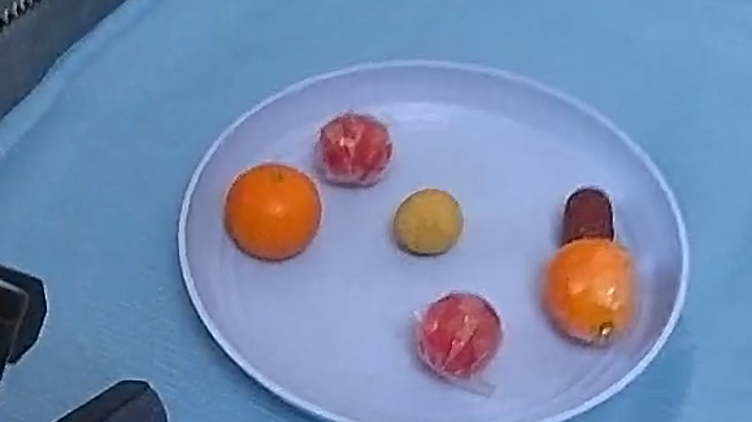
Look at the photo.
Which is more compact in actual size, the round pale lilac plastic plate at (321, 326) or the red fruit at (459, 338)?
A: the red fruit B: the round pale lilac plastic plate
A
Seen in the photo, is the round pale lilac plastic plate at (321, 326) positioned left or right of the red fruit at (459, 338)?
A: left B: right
A
